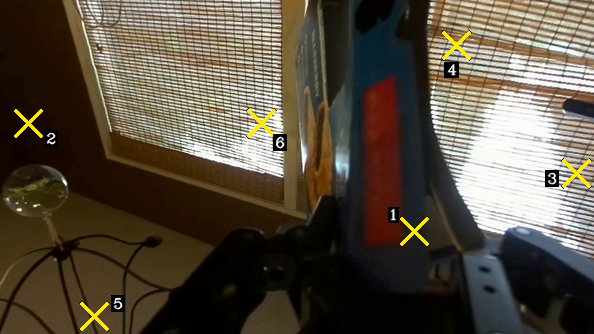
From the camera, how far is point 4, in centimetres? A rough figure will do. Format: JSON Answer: {"result_cm": 113}
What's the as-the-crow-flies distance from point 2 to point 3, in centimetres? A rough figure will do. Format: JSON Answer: {"result_cm": 299}
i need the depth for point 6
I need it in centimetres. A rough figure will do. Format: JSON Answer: {"result_cm": 157}
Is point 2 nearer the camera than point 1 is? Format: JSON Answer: {"result": false}
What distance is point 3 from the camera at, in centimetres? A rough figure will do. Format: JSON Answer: {"result_cm": 115}
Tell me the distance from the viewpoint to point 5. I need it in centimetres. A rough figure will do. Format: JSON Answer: {"result_cm": 162}
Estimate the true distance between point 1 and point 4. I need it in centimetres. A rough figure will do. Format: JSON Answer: {"result_cm": 121}
